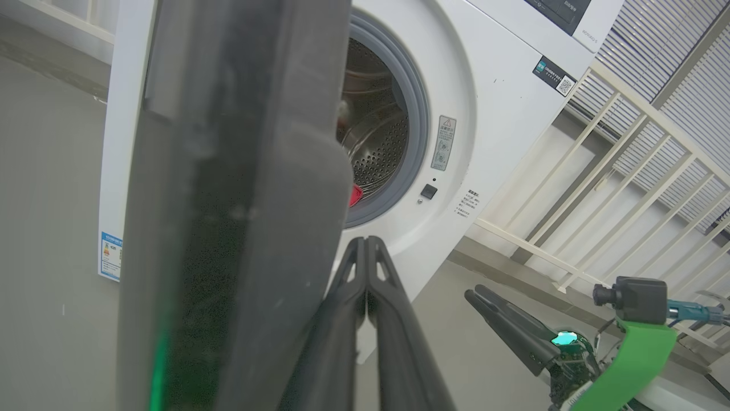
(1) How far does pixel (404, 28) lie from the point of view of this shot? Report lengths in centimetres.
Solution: 35.1
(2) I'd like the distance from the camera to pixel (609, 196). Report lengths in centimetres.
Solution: 116.7
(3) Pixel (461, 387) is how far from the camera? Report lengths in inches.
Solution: 27.5
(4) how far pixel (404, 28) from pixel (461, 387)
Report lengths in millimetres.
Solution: 808
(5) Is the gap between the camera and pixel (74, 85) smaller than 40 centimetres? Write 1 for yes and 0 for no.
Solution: 0
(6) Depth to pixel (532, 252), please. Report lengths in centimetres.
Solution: 129.0
